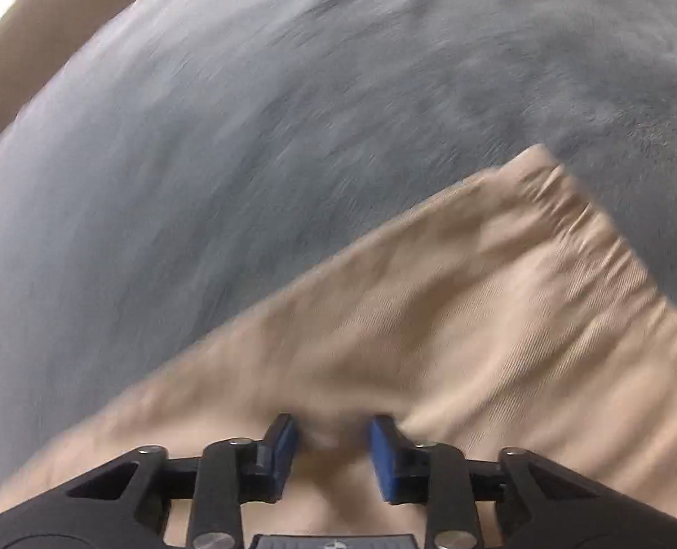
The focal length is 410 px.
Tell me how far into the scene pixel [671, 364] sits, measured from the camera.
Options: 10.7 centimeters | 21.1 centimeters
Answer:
10.7 centimeters
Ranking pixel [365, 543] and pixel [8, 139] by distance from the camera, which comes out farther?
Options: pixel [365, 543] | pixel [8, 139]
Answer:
pixel [8, 139]
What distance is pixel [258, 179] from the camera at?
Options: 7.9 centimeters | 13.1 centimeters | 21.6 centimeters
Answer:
21.6 centimeters
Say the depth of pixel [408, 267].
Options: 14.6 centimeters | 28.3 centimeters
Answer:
14.6 centimeters
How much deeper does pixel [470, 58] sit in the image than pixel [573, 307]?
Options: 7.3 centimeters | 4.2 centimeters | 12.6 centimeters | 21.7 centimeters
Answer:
7.3 centimeters
